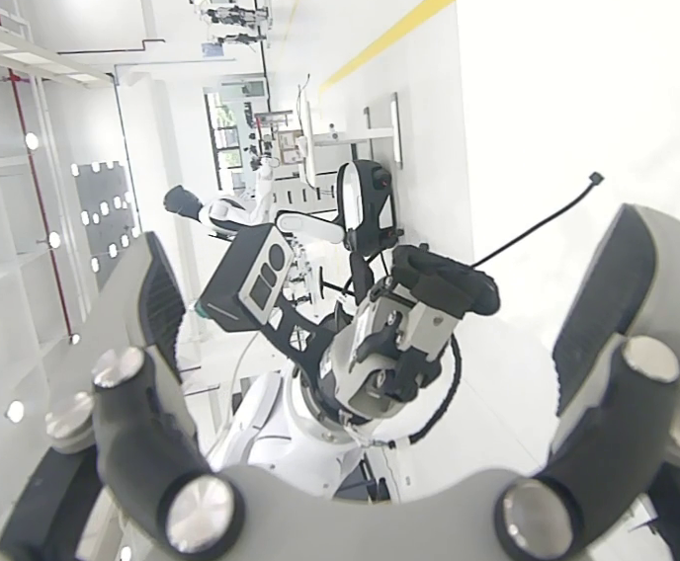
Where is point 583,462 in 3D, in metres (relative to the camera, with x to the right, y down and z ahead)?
(0.034, 0.024, 0.063)

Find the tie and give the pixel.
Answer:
(543,225)

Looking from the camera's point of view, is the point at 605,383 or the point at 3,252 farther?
the point at 3,252

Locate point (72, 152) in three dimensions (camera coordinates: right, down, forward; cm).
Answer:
(-382.4, -190.9, 640.6)

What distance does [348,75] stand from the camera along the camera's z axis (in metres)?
3.527

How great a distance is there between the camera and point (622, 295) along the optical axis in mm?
75

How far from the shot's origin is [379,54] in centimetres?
274.6

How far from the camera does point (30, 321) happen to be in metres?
5.819

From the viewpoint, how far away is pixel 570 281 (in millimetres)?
389

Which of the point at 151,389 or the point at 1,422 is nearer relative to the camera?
the point at 151,389

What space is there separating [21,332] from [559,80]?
6.684 metres

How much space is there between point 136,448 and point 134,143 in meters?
7.298

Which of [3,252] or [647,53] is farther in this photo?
[3,252]

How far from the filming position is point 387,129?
2669 mm

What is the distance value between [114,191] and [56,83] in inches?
69.82

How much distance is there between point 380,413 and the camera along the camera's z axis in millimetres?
270

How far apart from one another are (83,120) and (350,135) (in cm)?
536.5

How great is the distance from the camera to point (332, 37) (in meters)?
3.726
